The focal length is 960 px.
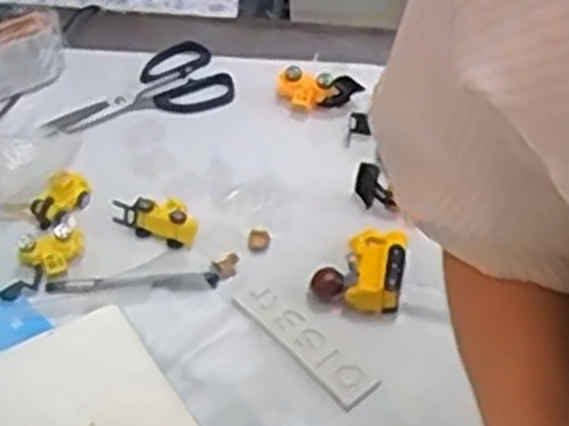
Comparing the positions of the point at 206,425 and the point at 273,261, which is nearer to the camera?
the point at 206,425

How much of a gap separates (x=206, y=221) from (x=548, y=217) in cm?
48.0

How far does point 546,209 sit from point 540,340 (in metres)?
0.074

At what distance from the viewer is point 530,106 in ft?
0.904

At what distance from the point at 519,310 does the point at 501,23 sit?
192 millimetres

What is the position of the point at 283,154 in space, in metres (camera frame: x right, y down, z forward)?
(-0.001, -0.054, 0.880)

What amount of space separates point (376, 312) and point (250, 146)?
21.4cm

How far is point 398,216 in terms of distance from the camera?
2.677 feet

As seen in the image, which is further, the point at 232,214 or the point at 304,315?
the point at 232,214

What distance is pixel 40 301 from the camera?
762 millimetres

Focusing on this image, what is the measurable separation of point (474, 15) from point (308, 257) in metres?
0.513

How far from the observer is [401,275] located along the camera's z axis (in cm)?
75.7

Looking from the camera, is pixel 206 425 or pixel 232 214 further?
pixel 232 214

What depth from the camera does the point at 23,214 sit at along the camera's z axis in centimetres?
82.1

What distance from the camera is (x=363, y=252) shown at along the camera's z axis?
77.7 cm

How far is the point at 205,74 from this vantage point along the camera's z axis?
3.022ft

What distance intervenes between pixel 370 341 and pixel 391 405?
5.6 centimetres

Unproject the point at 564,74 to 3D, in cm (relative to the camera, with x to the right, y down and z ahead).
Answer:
(7.6, -3.8, 26.5)

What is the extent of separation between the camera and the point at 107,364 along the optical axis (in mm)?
726

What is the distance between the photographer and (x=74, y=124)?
34.62 inches

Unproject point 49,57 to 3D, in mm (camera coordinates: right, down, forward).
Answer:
(-226, -149, 903)
